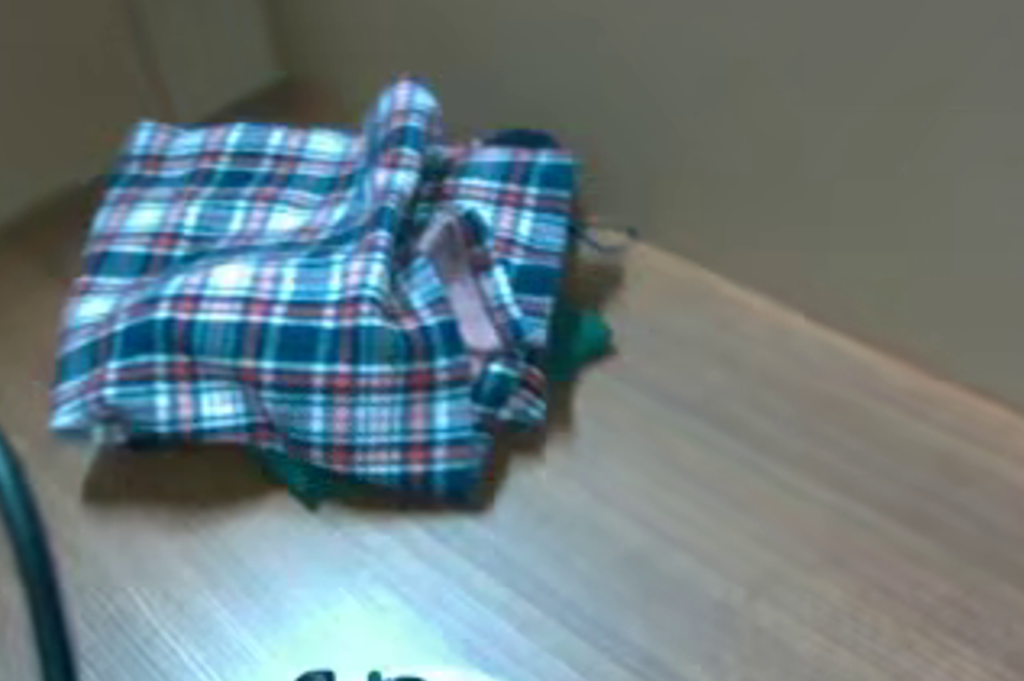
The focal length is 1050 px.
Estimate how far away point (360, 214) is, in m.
0.56
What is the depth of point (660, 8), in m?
0.55
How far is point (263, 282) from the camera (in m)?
0.53
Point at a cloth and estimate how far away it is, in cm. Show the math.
Pixel: (295, 250)
Edges: (92, 232), (550, 311)
Size in the image = sqrt((550 - 92)^2 + (311 - 232)^2) = 465 px
Actual size ≈ 27.0 cm
Depth = focal length * actual size / size in the image = 1050 * 27.0 / 465 = 61.0 cm
